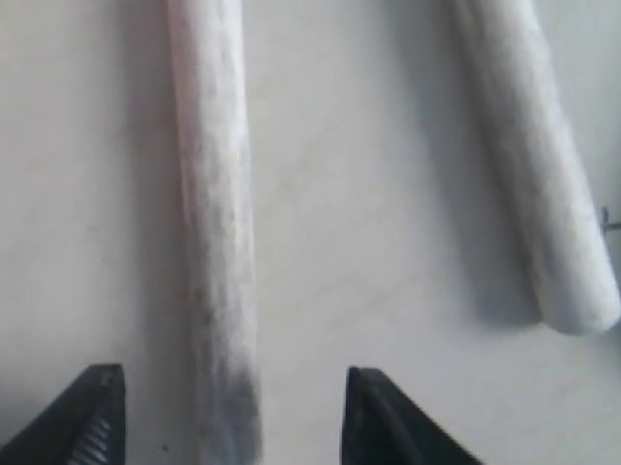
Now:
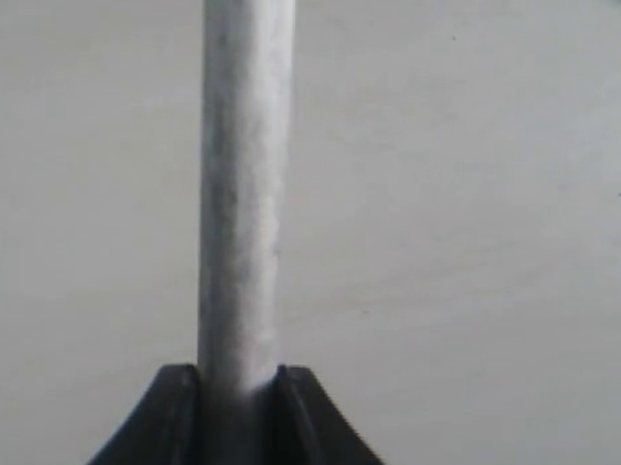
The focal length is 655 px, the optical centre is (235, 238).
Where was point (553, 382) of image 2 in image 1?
out of view
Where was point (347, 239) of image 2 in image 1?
out of view
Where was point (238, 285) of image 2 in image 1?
moved
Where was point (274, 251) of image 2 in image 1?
moved
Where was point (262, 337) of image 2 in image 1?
moved
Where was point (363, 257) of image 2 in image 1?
out of view
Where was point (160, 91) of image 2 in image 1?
out of view
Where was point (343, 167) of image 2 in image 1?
out of view
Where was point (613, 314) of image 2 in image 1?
out of view
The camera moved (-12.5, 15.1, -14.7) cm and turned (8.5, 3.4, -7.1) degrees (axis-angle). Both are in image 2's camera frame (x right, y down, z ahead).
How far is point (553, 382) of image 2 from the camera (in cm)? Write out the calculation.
In image 1: out of view, so can't triangulate
Estimated depth ~ 29.5 cm
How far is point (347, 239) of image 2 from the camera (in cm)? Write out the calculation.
In image 1: out of view, so can't triangulate
Estimated depth ~ 28.4 cm
